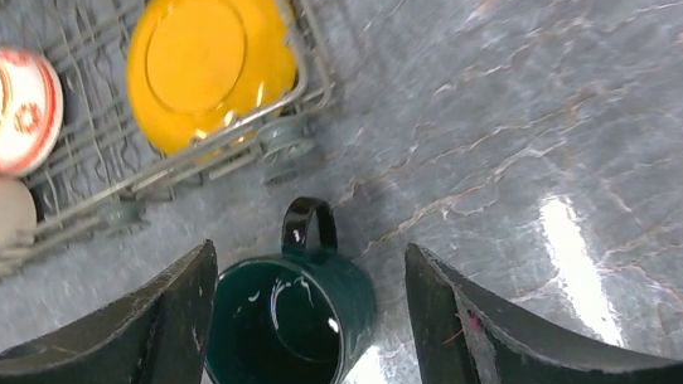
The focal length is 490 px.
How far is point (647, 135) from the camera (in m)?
0.28
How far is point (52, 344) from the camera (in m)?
0.08
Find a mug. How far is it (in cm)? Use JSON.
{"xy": [295, 312], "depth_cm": 34.0}
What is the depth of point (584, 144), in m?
0.29
